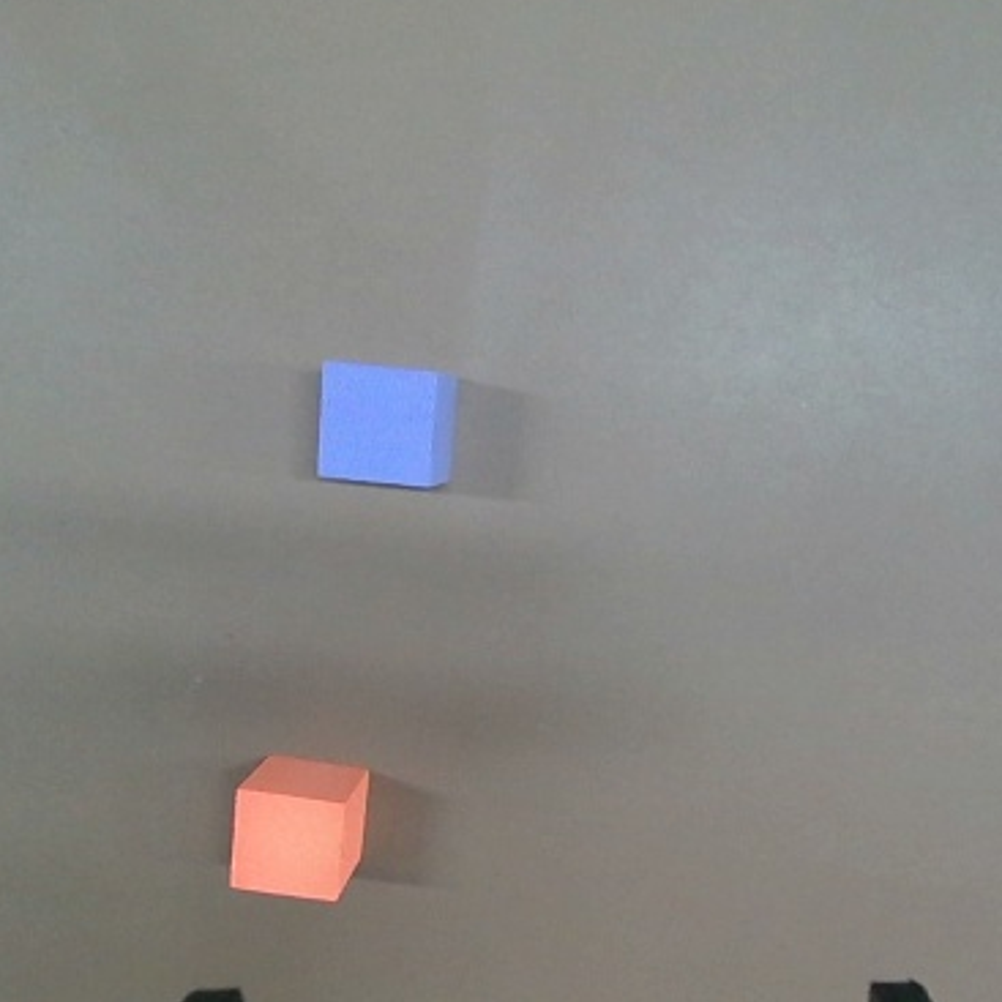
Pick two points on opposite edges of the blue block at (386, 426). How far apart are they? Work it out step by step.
True size ≈ 5.8 cm
Edge pixels: (381, 481), (392, 370)
Size in the image = √((392 - 381)² + (481 - 370)²) = 112 px
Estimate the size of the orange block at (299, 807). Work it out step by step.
True size ≈ 7.8 cm
Edge pixels: (290, 893), (305, 760)
Size in the image = √((305 - 290)² + (893 - 760)²) = 134 px
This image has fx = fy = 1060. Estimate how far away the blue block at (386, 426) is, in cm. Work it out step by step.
Distance = focal length · true size / size in the image = 1060 · 5.8 / 112 = 54.9 cm
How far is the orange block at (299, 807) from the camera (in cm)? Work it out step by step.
Distance = focal length · true size / size in the image = 1060 · 7.8 / 134 = 61.7 cm
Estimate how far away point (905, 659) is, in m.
0.63
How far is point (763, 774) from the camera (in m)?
0.65
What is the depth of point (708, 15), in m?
0.56
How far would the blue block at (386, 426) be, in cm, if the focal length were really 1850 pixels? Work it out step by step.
Distance = focal length · true size / size in the image = 1850 · 5.8 / 112 = 95.8 cm
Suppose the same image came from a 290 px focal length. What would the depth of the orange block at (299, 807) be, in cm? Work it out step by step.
Distance = focal length · true size / size in the image = 290 · 7.8 / 134 = 16.9 cm
